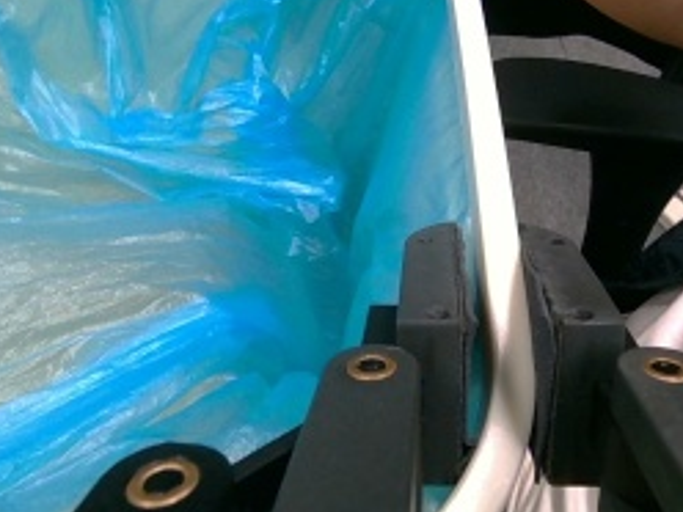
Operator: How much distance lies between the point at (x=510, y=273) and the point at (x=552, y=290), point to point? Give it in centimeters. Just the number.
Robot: 1.1
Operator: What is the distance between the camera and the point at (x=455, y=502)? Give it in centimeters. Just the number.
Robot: 7.7
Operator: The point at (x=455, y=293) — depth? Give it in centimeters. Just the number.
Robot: 8.3
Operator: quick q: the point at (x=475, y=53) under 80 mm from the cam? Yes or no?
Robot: no
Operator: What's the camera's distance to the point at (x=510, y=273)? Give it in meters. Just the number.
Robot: 0.091
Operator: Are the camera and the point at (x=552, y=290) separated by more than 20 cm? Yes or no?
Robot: no
